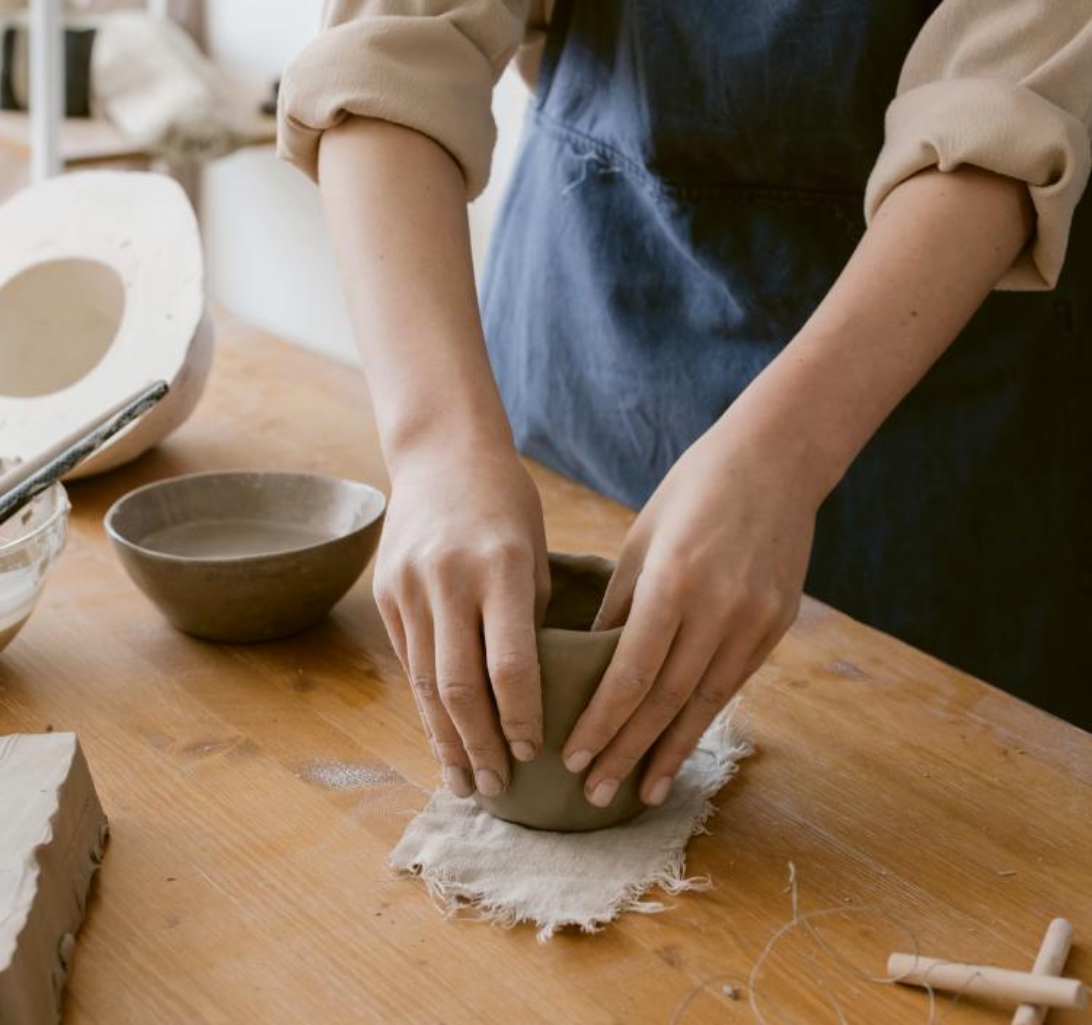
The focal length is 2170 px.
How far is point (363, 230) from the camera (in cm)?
118.4
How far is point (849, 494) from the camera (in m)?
1.457
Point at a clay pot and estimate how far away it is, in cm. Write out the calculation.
Pixel: (565, 703)
Opposite edges: (554, 829), (583, 555)
Apparent size = sqrt((583 - 554)**2 + (829 - 555)**2) = 276 px
Physical size ~ 13.3 cm
Distance = focal length * physical size / apparent size = 2170 * 13.3 / 276 = 104.6 cm
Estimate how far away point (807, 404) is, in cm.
106.4
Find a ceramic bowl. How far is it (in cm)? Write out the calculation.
Pixel: (246, 548)
Opposite edges: (118, 553), (377, 542)
Apparent size = sqrt((377 - 118)**2 + (553 - 542)**2) = 259 px
Physical size ~ 14.8 cm
Distance = focal length * physical size / apparent size = 2170 * 14.8 / 259 = 124.0 cm
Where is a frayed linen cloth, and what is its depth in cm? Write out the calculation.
Pixel: (568, 859)
Opposite edges: (393, 868), (752, 752)
Apparent size = sqrt((752 - 393)**2 + (868 - 752)**2) = 377 px
Physical size ~ 18.1 cm
Distance = focal length * physical size / apparent size = 2170 * 18.1 / 377 = 104.2 cm
